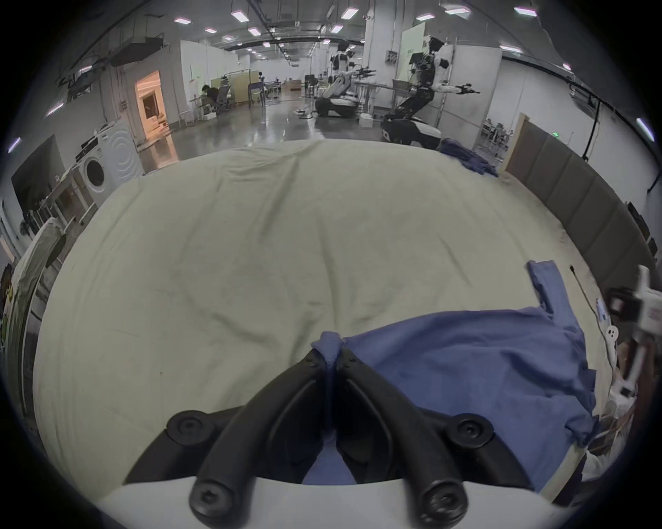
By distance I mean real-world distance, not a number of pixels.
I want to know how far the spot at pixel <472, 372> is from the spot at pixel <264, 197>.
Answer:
42.1 centimetres
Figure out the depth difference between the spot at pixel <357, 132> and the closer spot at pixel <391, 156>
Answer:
178.5 centimetres
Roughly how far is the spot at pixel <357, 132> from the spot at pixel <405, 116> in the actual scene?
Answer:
75.3 centimetres
